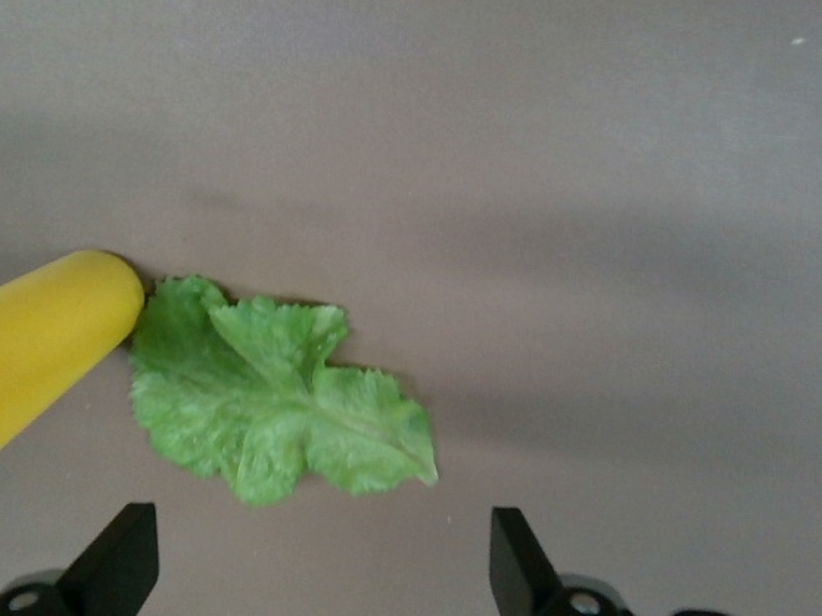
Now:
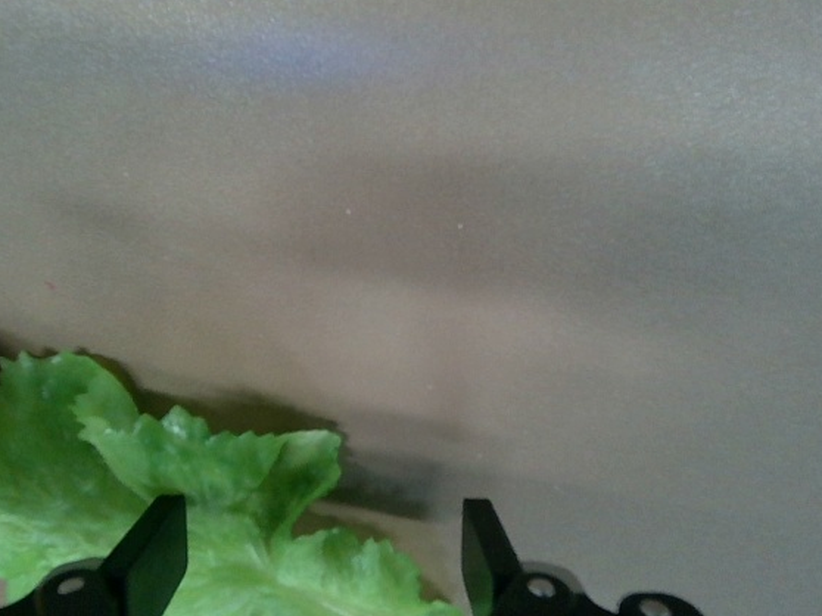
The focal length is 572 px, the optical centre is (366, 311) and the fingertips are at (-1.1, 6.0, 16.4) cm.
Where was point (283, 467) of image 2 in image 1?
[313, 333]
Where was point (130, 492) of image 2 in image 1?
[230, 352]
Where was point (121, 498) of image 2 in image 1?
[223, 360]
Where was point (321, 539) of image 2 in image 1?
[340, 372]
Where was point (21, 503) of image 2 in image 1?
[168, 364]
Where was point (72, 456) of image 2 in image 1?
[196, 335]
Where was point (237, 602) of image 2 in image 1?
[295, 418]
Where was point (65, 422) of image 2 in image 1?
[194, 314]
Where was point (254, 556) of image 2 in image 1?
[301, 396]
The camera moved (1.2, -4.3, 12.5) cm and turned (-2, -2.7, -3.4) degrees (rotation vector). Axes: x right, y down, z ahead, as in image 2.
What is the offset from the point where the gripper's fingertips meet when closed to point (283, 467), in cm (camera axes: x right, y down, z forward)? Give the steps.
In image 1: (313, 333)
Lens distortion: small
Without the rotation = (313, 333) rotated by (2, 2.7, 3.4) degrees = (339, 311)
Parallax in y = 311 - 467 = -156 px
Pixels from centre = 311 - 311 = 0 px
Depth = (focal length * move down - pixels from centre * move ahead) / parallax = (572 * (-4.3) - 0 * 12.5) / (-156) = (-2459.6 - 0) / (-156) = -2459.6 / (-156) = 15.8 cm
Right of the camera = (x - centre x) * depth / focal length = (283 - 366) * 15.8 / 572 = -2.3 cm
Down from the camera = (y - centre y) * depth / focal length = (467 - 311) * 15.8 / 572 = 4.3 cm
Offset = (right, down, depth) - fingertips = (-2.3, 4.3, 15.8) - (-1.1, 6.0, 16.4) = (-1.2, -1.7, -0.6) cm
Between the fingers? maybe
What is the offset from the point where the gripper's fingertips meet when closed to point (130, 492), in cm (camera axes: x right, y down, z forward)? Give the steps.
In image 1: (230, 352)
Lens distortion: small
Without the rotation = (230, 352) rotated by (2, 2.7, 3.4) degrees = (257, 324)
Parallax in y = 324 - 492 = -168 px
Pixels from centre = 324 - 311 = 13 px
Depth = (focal length * move down - pixels from centre * move ahead) / parallax = (572 * (-4.3) - 13 * 12.5) / (-168) = (-2459.6 - 162.5) / (-168) = -2622.1 / (-168) = 15.6 cm
Right of the camera = (x - centre x) * depth / focal length = (130 - 366) * 15.6 / 572 = -6.4 cm
Down from the camera = (y - centre y) * depth / focal length = (492 - 311) * 15.6 / 572 = 4.9 cm
Offset = (right, down, depth) - fingertips = (-6.4, 4.9, 15.6) - (-1.1, 6.0, 16.4) = (-5.3, -1.1, -0.8) cm
Between the fingers? no
